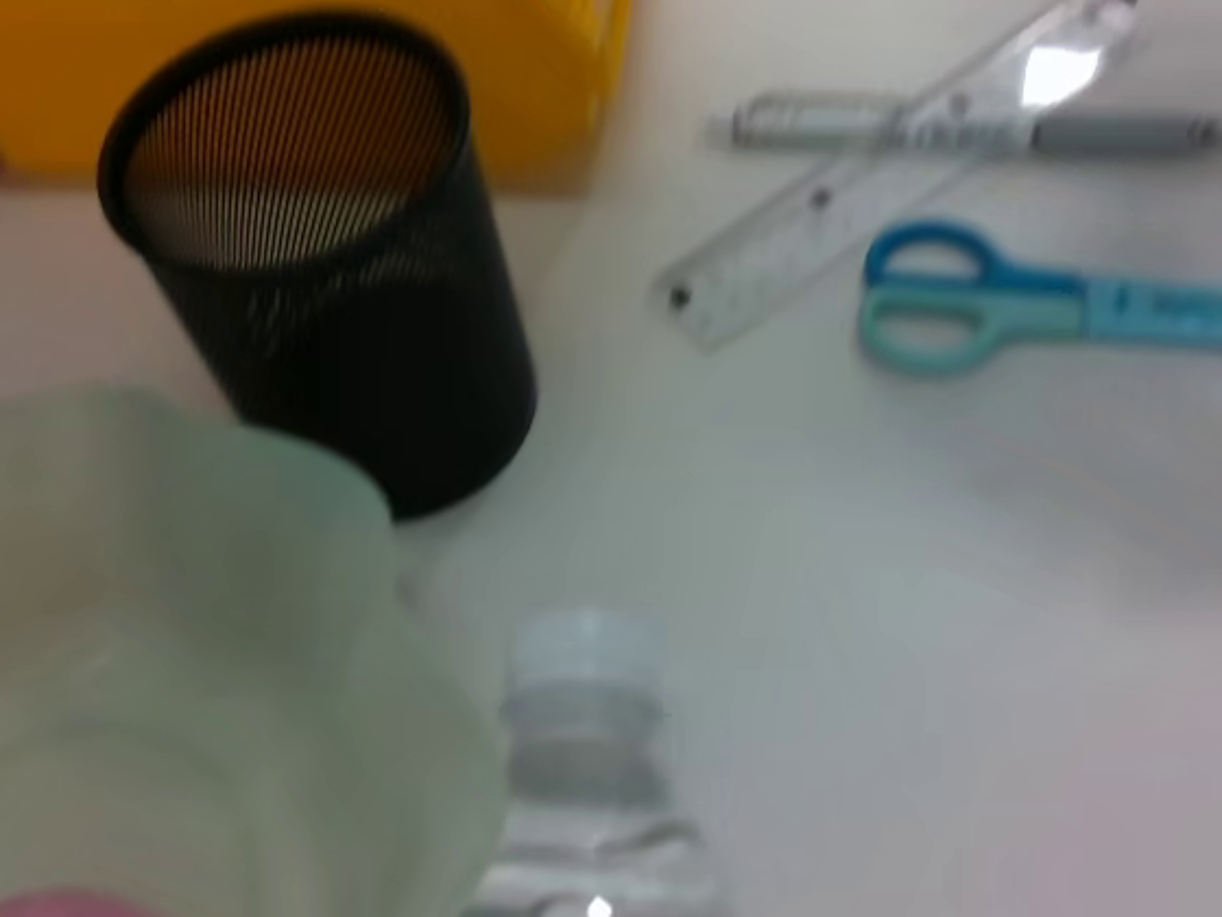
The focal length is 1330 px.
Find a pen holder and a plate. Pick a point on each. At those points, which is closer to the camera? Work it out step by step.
Pen holder: at (330, 263), depth: about 26.4 cm
Plate: at (112, 634), depth: about 33.1 cm
Depths: 26.4 < 33.1
Closer to the camera: pen holder
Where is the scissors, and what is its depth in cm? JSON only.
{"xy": [1026, 298], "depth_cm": 34.5}
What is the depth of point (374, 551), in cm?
27.6
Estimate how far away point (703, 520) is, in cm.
33.1
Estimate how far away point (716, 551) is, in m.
0.326
